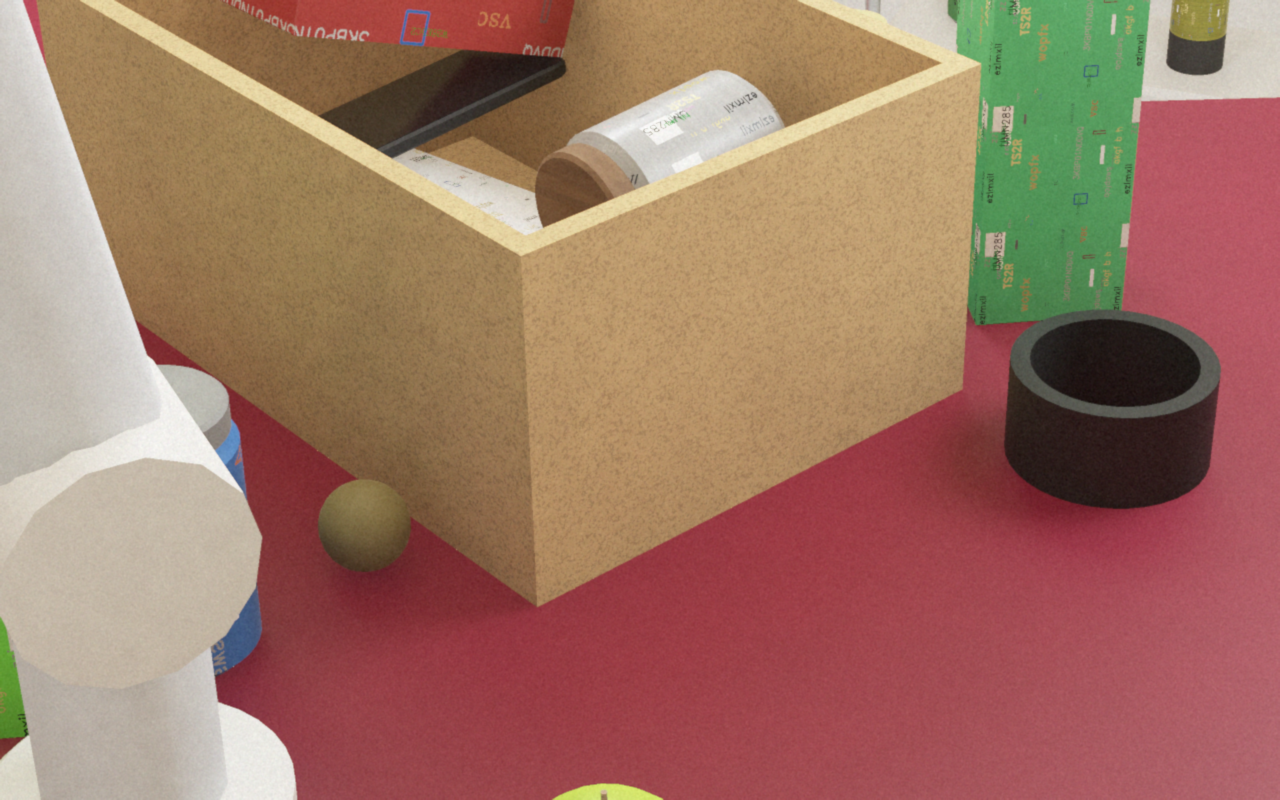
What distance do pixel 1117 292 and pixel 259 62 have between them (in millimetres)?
456

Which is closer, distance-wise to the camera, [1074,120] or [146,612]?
[146,612]

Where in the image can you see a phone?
(441, 98)

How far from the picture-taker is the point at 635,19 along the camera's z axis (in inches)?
52.23

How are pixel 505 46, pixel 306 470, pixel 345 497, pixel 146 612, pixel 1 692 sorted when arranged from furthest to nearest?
1. pixel 505 46
2. pixel 306 470
3. pixel 345 497
4. pixel 1 692
5. pixel 146 612

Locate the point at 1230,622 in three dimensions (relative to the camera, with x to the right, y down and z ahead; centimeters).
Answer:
(24.6, 9.3, 109.5)

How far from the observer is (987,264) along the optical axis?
1284 mm

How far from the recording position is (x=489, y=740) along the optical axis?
1038mm

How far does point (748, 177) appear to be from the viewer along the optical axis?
1091 millimetres

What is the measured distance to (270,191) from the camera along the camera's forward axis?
1161 millimetres

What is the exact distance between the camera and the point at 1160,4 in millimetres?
3590

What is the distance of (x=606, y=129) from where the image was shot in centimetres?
118.8

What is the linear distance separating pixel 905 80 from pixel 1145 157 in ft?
1.136

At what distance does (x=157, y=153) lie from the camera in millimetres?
1234

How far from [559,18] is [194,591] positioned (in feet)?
1.759

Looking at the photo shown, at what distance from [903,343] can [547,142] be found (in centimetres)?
30.2

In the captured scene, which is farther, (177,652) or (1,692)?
(1,692)

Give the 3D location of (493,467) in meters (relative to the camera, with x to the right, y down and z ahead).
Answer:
(-0.061, 0.028, 1.098)
